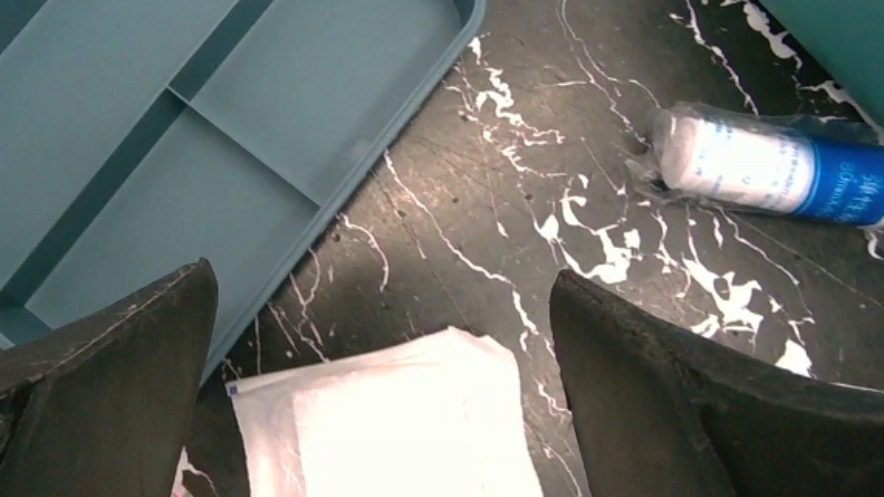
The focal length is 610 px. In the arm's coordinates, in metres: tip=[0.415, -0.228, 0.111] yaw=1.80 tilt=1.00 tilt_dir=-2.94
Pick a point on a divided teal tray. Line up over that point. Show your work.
Divided teal tray: at (175, 79)
Going straight down, the gripper lands at: (373, 286)
Offset right in the picture ~ -0.074 m
Offset up in the picture ~ 0.075 m
Picture right, in the arm's axes = (cos(yaw), sin(yaw)) = (cos(1.80), sin(1.80)) = (-0.227, 0.974)
Picture up, in the arm's axes = (-sin(yaw), cos(yaw)) = (-0.974, -0.227)
Move = offset right * picture right + offset up * picture up = -0.074 * (-0.227, 0.974) + 0.075 * (-0.974, -0.227) = (-0.056, -0.089) m
New position = tip + move = (0.415, -0.228) + (-0.056, -0.089) = (0.359, -0.317) m
Distance to move = sqrt((-0.056)**2 + (-0.089)**2) = 0.105 m
Already lined up (within 0.02 m)? 0.105 >= 0.02, so no
